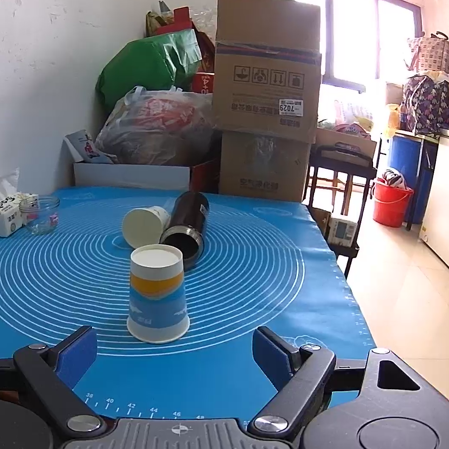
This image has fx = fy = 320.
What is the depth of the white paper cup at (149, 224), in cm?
50.7
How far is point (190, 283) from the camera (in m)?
0.42
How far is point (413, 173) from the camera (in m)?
1.84
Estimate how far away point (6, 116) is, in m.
0.57
